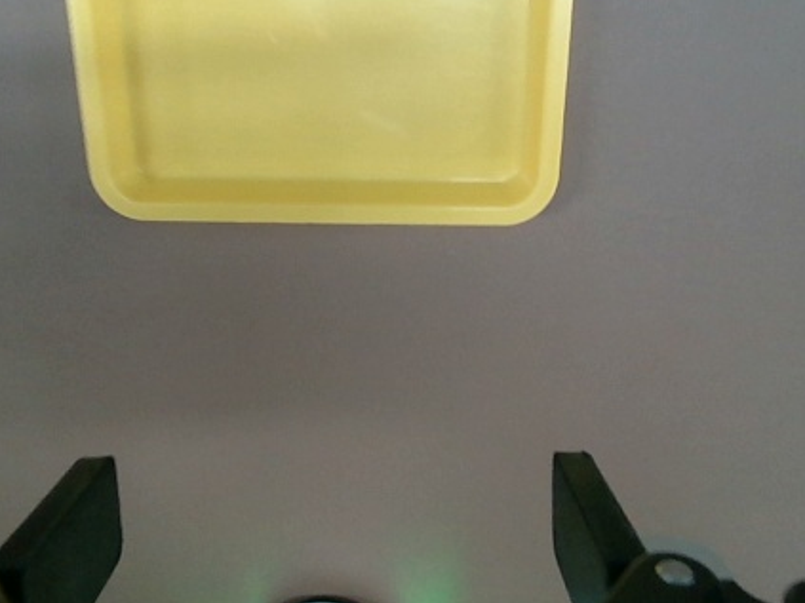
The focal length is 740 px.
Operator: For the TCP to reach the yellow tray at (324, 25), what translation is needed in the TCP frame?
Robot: Left by 2.8 centimetres; up by 13.9 centimetres; forward by 36.8 centimetres.
